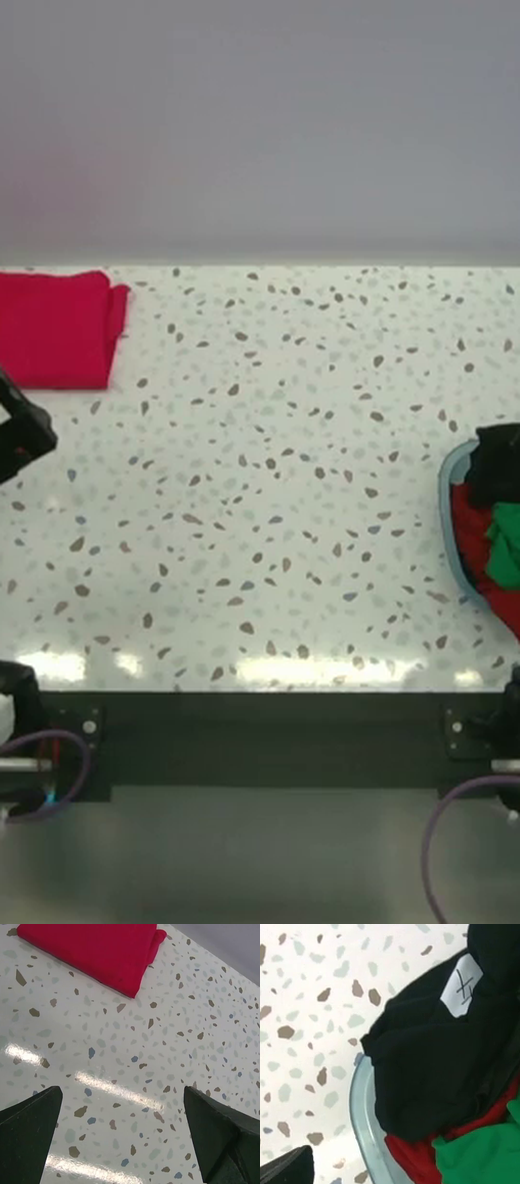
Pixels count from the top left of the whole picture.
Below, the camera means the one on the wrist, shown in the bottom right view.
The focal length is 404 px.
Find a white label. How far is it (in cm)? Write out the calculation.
Pixel: (460, 986)
Edge pixels: (448, 979), (473, 990)
Span in pixels = √((473 - 448)² + (990 - 979)²) = 27 px
Actual span ≈ 2.1 cm
Distance from the camera = focal length · actual span / span in pixels = 404 · 2.1 / 27 = 31.4 cm
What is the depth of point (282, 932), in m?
0.469
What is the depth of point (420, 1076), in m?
0.300
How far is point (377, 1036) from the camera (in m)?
0.312
